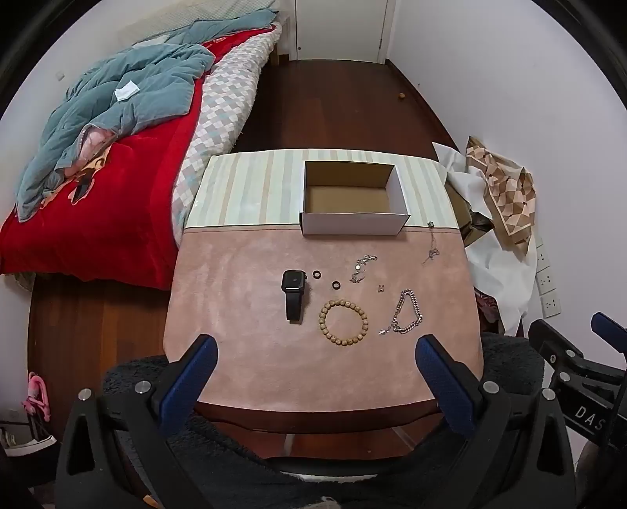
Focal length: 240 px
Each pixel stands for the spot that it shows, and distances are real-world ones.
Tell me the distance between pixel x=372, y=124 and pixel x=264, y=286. approx 132 cm
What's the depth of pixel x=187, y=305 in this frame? That's 38 cm.
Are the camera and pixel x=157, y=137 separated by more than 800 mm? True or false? false
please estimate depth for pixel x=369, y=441 Maybe 66 cm.
